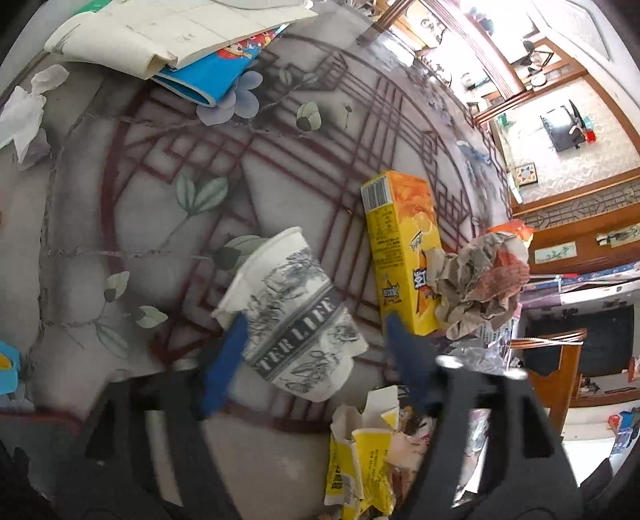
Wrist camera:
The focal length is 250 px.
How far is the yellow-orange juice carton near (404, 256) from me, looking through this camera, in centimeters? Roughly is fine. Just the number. 17
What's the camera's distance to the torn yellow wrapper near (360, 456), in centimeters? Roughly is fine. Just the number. 11
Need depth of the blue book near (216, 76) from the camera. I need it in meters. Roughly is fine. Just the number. 0.14
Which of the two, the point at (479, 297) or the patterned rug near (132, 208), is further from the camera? point at (479, 297)
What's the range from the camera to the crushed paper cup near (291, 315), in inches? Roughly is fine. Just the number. 4
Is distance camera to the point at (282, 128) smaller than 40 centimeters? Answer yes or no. yes
